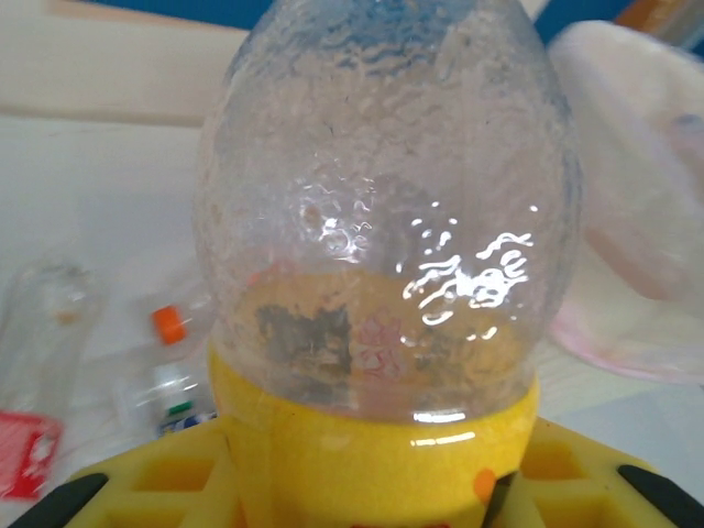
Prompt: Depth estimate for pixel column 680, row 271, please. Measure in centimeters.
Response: roughly 21.3 centimeters

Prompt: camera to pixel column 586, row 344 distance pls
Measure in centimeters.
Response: roughly 26.6 centimeters

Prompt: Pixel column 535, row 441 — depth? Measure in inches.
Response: roughly 2.8 inches

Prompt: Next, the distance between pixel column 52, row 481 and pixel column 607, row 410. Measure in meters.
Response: roughly 0.556 meters

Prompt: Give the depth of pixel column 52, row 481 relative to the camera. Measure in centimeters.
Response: roughly 26.4 centimeters

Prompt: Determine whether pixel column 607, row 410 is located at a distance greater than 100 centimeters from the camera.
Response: no

